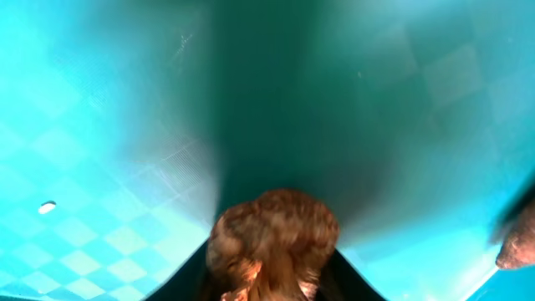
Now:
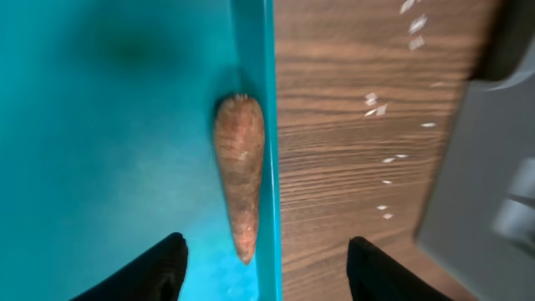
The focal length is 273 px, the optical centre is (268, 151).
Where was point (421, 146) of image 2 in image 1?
out of view
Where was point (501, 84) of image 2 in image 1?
out of view
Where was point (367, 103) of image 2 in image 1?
out of view
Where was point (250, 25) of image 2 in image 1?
out of view
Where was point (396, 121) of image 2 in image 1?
out of view
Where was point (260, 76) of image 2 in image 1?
out of view
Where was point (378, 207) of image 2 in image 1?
out of view
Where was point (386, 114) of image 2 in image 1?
out of view
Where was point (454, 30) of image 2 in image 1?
out of view
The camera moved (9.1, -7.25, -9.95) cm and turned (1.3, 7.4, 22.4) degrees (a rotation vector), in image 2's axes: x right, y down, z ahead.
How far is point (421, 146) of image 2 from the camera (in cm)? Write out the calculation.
Same point in image 1: out of view, so can't triangulate
Depth by eye ≈ 20.9 cm
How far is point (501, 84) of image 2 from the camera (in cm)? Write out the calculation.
Same point in image 1: out of view, so can't triangulate
Depth by eye ≈ 17.2 cm
